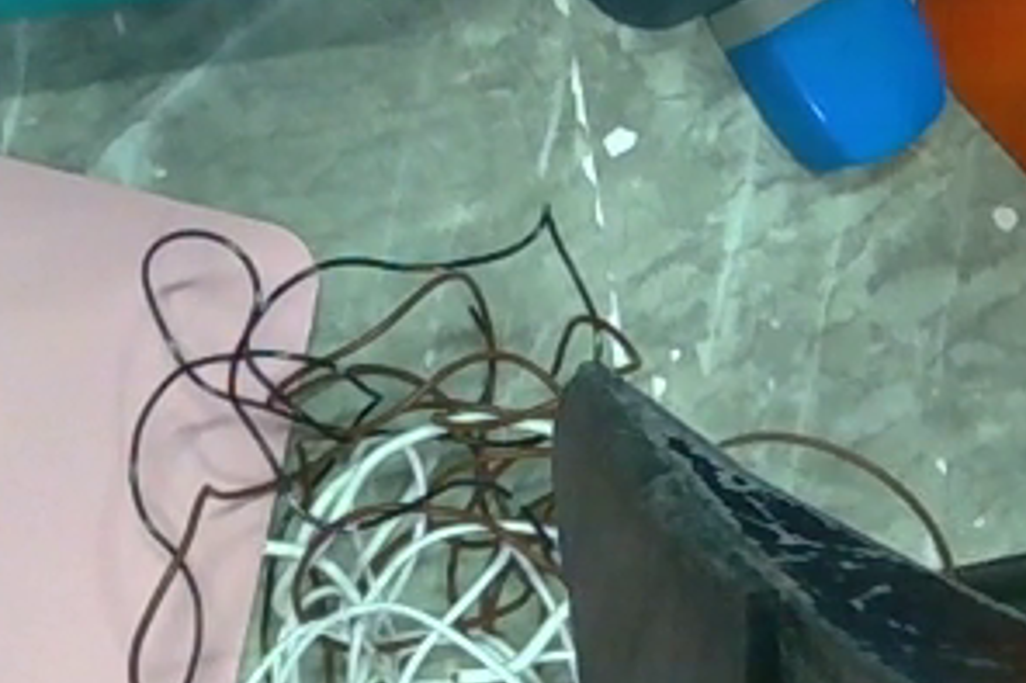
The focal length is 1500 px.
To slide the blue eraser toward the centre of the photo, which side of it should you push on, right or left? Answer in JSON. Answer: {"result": "right"}
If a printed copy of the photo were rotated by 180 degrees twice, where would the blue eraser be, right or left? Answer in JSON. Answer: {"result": "right"}
